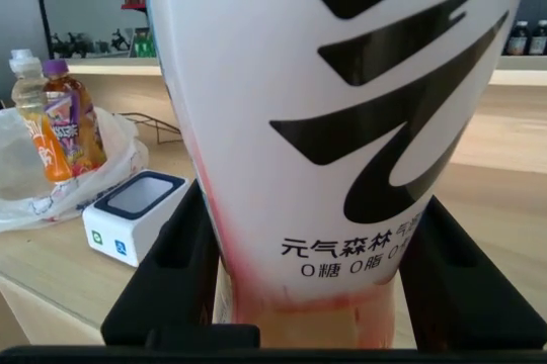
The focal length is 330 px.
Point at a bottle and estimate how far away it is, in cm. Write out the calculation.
Pixel: (29, 96)
Edges: (18, 49), (53, 181)
Size in the image = sqrt((53 - 18)^2 + (181 - 49)^2) = 137 px
Real size: about 22.2 cm
Depth = focal length * real size / size in the image = 330 * 22.2 / 137 = 53.5 cm
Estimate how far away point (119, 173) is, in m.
0.56
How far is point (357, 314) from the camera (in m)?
0.09
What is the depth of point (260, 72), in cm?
4.8
